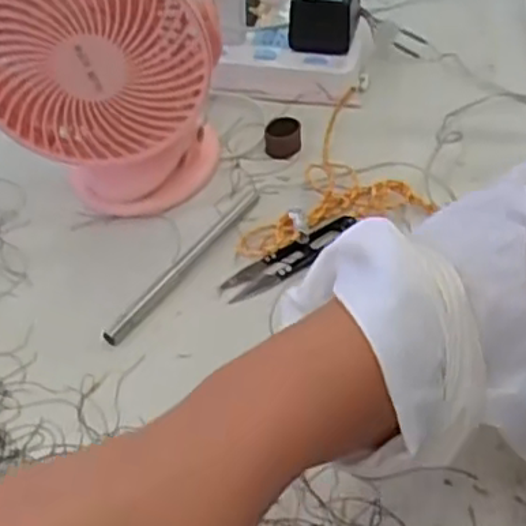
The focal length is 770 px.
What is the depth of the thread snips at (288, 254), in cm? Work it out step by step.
Endpoints: (220, 292), (350, 215)
True size ≈ 9.7 cm
Size in the image = √((350 − 220)² + (292 − 215)²) = 151 px
Depth = focal length × true size / size in the image = 770 × 9.7 / 151 = 49.5 cm
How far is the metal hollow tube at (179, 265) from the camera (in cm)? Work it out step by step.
Endpoints: (107, 342), (257, 192)
True size ≈ 13.5 cm
Size in the image = √((257 − 107)² + (342 − 192)²) = 212 px
Depth = focal length × true size / size in the image = 770 × 13.5 / 212 = 49.0 cm
